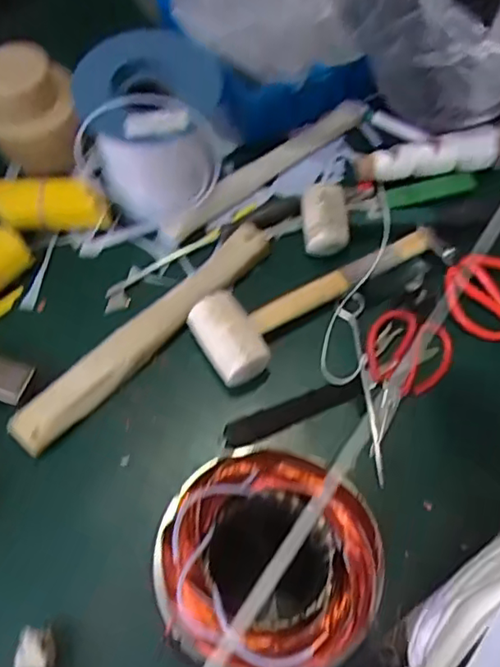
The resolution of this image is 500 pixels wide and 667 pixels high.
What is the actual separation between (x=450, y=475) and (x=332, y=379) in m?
0.160

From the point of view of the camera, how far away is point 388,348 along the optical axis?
2.028ft

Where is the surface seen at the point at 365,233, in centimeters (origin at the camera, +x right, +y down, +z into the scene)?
(13.0, -11.1, 67.6)

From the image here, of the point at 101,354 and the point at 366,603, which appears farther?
the point at 101,354

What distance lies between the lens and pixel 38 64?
0.652 meters

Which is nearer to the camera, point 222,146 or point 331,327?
point 331,327

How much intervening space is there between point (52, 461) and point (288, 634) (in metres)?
0.315

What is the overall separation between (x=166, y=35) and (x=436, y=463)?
522 mm

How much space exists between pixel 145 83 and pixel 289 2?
0.569 feet

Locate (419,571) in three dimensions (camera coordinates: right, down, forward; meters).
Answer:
(0.171, 0.241, 0.579)

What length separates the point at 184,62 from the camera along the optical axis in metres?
0.626

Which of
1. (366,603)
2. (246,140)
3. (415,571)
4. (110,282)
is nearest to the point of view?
(366,603)

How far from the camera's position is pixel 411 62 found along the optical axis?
596mm

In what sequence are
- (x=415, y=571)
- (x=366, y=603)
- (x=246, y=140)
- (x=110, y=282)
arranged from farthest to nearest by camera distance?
(x=246, y=140) → (x=110, y=282) → (x=415, y=571) → (x=366, y=603)

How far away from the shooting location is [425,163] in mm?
712

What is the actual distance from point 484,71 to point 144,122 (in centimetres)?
31.3

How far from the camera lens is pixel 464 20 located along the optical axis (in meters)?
0.541

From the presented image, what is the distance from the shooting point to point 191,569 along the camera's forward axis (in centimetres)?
35.6

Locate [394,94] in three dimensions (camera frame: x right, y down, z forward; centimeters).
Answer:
(16.0, -26.4, 68.0)

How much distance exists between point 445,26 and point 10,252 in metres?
0.483

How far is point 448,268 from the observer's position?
2.150 feet

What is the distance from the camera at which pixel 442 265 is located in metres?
0.655

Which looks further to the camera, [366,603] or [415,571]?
[415,571]
